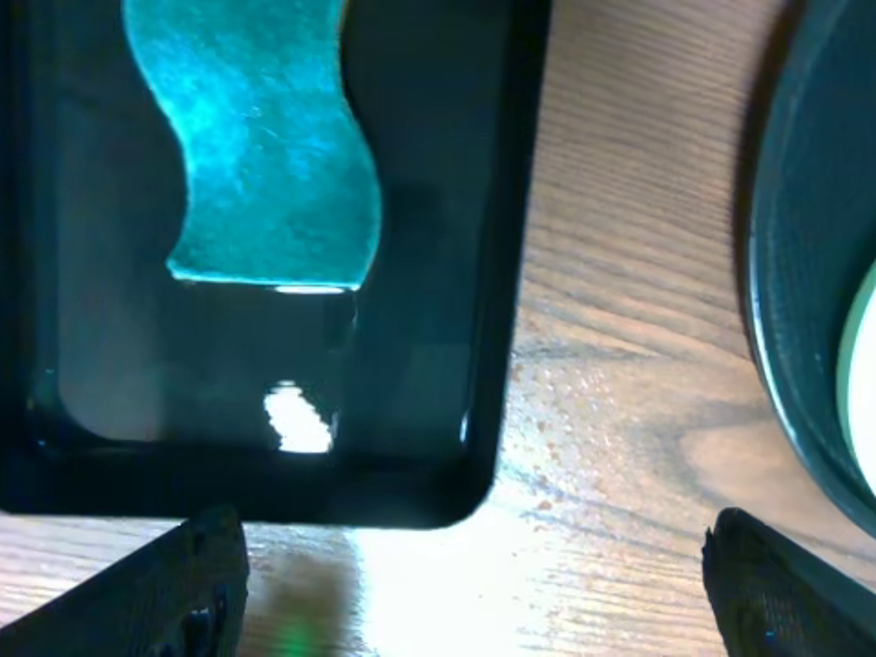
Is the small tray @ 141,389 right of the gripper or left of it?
Left

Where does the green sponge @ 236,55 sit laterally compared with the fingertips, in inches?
Left: 3.1 inches

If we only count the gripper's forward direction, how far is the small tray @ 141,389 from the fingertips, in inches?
5.0 inches

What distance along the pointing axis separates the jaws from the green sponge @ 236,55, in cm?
14.0 centimetres

